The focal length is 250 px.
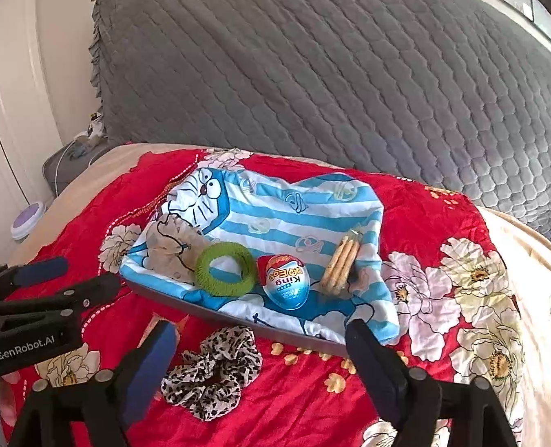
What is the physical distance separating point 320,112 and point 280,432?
577 millimetres

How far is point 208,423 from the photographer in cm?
17.5

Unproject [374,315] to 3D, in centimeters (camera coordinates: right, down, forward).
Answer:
(9.4, 8.3, 21.0)

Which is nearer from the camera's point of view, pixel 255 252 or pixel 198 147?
pixel 255 252

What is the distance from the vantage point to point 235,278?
304mm

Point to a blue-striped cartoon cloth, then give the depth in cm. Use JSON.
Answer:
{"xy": [289, 215], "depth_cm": 39.0}

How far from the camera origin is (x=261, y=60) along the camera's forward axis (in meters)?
0.49

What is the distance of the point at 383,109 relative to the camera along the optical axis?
19.12 inches

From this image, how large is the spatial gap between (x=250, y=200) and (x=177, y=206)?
119mm

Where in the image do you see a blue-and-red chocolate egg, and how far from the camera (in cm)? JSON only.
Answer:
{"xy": [287, 282], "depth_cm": 25.2}

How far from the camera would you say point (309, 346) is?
233mm

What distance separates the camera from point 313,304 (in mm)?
273

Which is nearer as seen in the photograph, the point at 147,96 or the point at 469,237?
the point at 469,237

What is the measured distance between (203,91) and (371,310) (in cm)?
60.3

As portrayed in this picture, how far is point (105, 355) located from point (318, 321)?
262mm

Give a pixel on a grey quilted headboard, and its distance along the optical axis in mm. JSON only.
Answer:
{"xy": [346, 72], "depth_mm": 464}

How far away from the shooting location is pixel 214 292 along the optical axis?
0.831ft

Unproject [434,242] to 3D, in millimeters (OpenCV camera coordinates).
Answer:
(253, 22, 339)

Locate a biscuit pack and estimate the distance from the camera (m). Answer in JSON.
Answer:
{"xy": [340, 266], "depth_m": 0.265}

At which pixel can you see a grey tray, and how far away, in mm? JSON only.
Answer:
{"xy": [224, 317], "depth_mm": 237}

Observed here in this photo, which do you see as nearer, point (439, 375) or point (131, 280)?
point (439, 375)

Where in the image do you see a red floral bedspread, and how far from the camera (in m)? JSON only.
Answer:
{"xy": [305, 419], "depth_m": 0.183}

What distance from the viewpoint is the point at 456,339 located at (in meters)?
0.23
